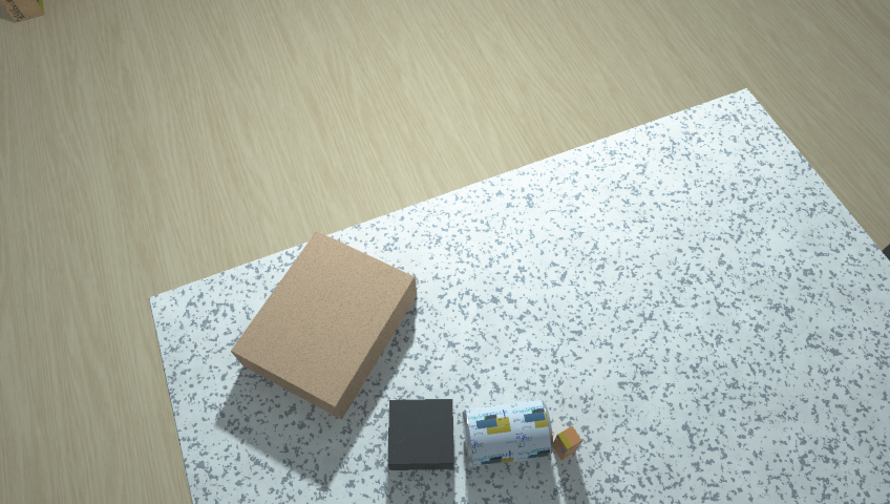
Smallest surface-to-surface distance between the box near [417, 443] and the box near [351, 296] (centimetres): 5.3
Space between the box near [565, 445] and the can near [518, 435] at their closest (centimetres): 0.6
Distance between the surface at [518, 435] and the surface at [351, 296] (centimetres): 30.4
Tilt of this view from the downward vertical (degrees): 29
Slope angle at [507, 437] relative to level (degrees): 22
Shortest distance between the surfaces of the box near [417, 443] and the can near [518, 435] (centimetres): 1.2
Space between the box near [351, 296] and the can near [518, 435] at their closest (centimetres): 14.9
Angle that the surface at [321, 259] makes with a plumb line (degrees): 90
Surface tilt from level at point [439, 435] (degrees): 0
